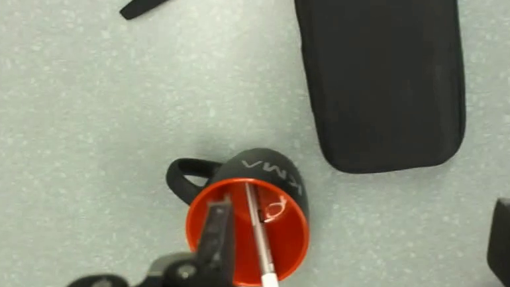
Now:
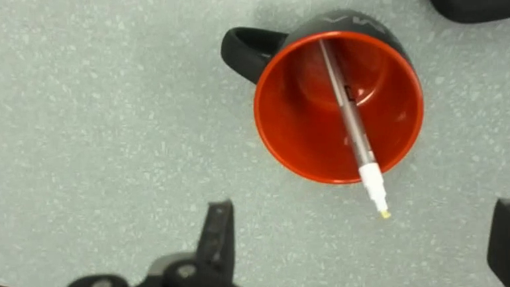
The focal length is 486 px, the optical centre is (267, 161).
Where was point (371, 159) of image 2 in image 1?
[271, 270]
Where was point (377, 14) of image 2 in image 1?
[290, 154]
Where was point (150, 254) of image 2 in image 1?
out of view
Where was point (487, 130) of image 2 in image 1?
[371, 247]
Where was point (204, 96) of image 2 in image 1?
[152, 200]
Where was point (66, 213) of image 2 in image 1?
[20, 286]
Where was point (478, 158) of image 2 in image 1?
[365, 267]
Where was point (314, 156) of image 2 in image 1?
hidden
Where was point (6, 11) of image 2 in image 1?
out of view
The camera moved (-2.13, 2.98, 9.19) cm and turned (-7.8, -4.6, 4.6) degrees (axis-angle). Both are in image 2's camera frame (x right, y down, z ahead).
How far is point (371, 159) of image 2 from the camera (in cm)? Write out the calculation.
In image 1: (271, 270)
Lens distortion: small
Corrected for the turn = (271, 270) rotated by (7.8, 4.6, -4.6) degrees = (316, 200)
Disparity in x = 316 − 371 = -55 px
Pixels from centre = 316 − 267 = 49 px
Depth = (focal length × move right − pixels from centre × move ahead) ÷ disparity = (486 × (-2.13) − 49 × 9.19) ÷ (-55) = (-1035.18 − 450.31) ÷ (-55) = -1485.49 ÷ (-55) = 27.0 cm
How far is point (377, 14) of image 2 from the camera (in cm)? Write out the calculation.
In image 1: (290, 154)
Lens distortion: small
Corrected for the turn = (290, 154) rotated by (7.8, 4.6, -4.6) degrees = (327, 84)
Disparity in y = 84 − 14 = 70 px
Pixels from centre = 84 − 161 = -77 px
Depth = (focal length × move down − pixels from centre × move ahead) ÷ disparity = (486 × 2.98 − (-77) × 9.19) ÷ 70 = (1448.28 − (-707.63)) ÷ 70 = 2155.91 ÷ 70 = 30.8 cm
